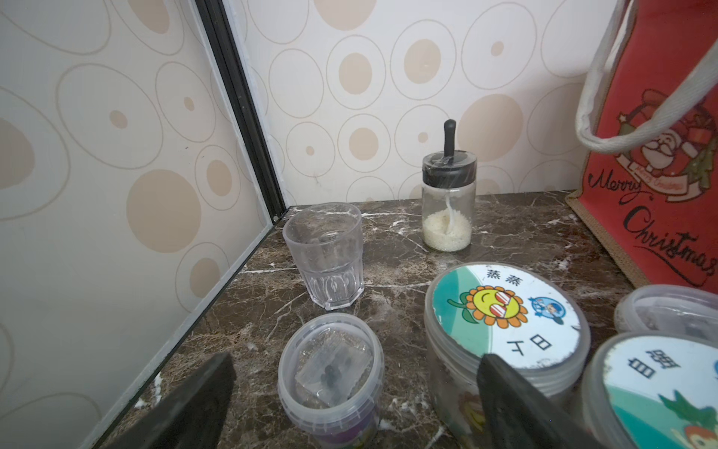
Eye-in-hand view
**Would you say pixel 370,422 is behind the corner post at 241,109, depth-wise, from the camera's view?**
Nope

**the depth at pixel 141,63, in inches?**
12.3 in

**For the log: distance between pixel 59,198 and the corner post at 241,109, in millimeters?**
293 mm

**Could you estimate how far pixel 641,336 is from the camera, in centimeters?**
12.1 cm

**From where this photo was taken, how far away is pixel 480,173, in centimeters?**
47.4 cm

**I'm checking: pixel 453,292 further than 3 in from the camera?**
Yep

